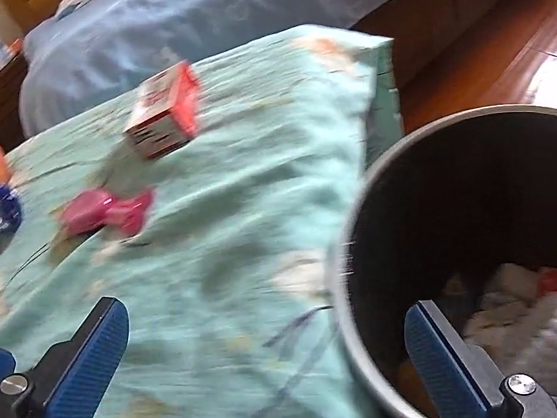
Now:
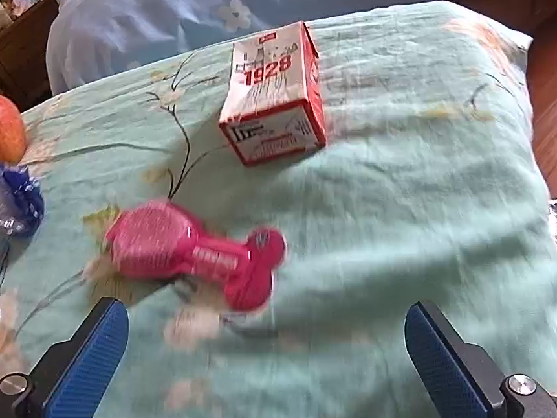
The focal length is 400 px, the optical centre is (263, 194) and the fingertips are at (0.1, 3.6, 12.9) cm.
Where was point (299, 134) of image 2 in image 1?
[175, 133]
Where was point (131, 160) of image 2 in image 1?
[80, 171]
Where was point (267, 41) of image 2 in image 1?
[161, 78]
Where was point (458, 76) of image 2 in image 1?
[283, 78]
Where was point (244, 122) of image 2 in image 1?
[139, 130]
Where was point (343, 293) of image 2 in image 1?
[182, 213]
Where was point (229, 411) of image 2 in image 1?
[119, 291]
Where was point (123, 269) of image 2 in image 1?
[70, 231]
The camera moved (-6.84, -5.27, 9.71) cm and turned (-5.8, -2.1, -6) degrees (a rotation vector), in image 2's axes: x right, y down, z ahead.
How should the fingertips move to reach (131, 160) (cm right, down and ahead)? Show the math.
Match in image 1: (80, 171)
Lens distortion: noticeable, but triangulation still works here
Corrected for the turn = (80, 171) rotated by (5.8, 2.1, 6) degrees = (101, 112)
Shift in y = 112 - 160 = -48 px
Pixels from centre = 112 - 194 = -82 px
Depth = (focal length * move down - pixels from centre * move ahead) / shift = (400 * (-5.27) - (-82) * 9.71) / (-48) = (-2108 - (-796.22)) / (-48) = -1311.78 / (-48) = 27.3 cm
Right of the camera: about -9.4 cm
Down from the camera: about -2.4 cm
Offset = (right, down, depth) - fingertips = (-9.4, -2.4, 27.3) - (0.1, 3.6, 12.9) = (-9.5, -6.0, 14.4) cm
Between the fingers? no
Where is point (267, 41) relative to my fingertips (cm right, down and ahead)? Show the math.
Match in image 1: (161, 78)
Lens distortion: too large to triangulate
Estimated depth: about 23.2 cm
Right of the camera: about 0.3 cm
Down from the camera: about -9.3 cm
Offset = (right, down, depth) - fingertips = (0.3, -9.3, 23.2) - (0.1, 3.6, 12.9) = (0.2, -12.9, 10.3) cm
Between the fingers? no
